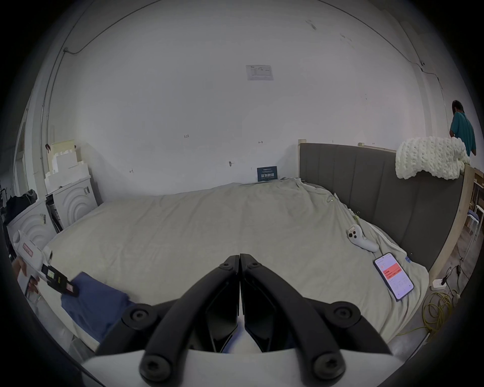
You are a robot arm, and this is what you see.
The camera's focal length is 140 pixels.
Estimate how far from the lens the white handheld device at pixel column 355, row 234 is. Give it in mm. 370 millimeters
